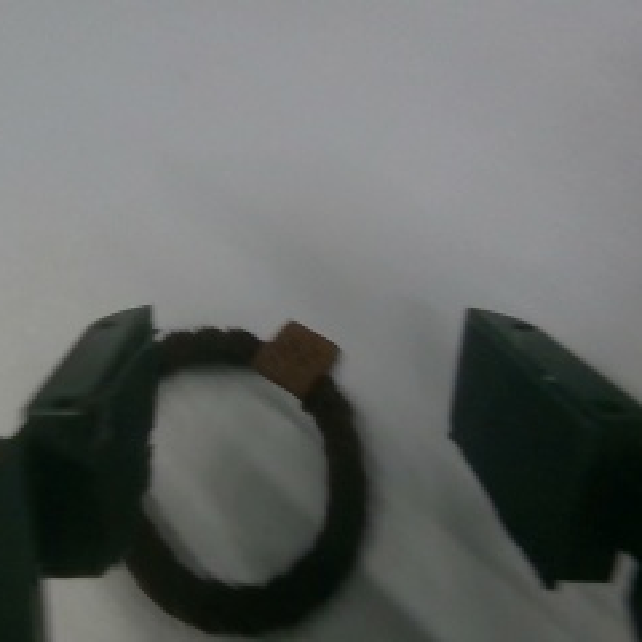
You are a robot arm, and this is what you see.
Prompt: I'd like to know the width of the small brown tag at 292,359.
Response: 1.3 centimetres.

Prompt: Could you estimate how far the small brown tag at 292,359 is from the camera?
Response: 13.1 centimetres.

